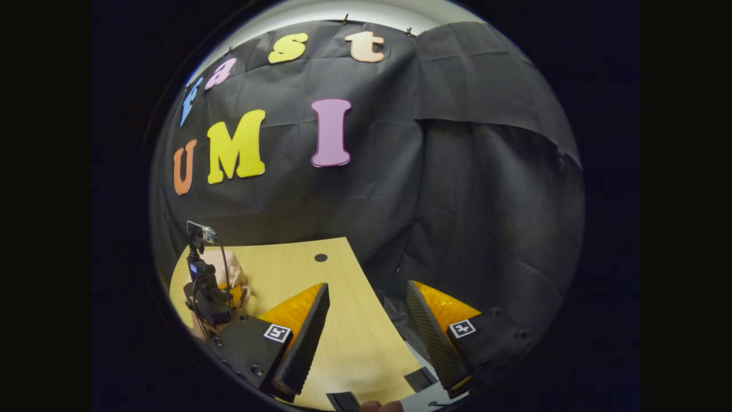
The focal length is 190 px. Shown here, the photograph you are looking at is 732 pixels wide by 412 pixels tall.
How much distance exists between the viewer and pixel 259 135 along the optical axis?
0.605m

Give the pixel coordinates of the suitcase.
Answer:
[233,264]
